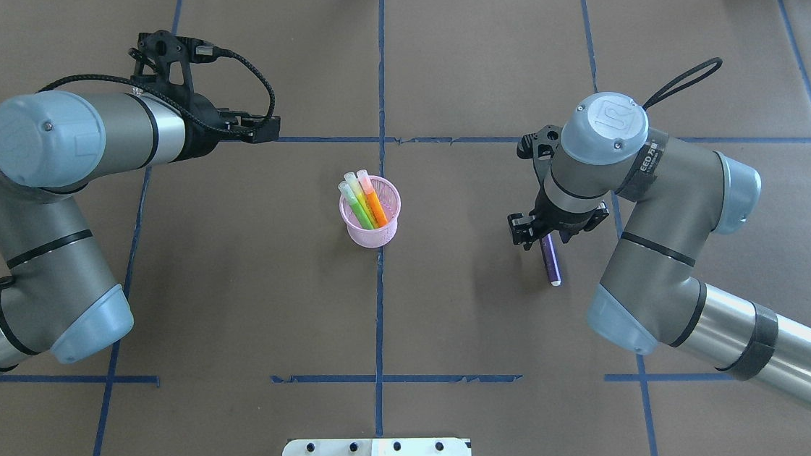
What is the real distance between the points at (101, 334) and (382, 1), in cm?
78.9
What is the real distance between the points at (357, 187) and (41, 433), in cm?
57.0
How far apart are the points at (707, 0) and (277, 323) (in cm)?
103.4
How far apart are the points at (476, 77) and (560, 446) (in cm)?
62.8
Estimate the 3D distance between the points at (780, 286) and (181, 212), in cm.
98.8
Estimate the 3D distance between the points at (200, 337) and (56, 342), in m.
0.320
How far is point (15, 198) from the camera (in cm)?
45.1
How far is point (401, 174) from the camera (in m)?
0.873
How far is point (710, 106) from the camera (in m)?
0.932
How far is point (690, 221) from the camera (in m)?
0.502
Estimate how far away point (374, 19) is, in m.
0.988
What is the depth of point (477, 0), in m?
1.015
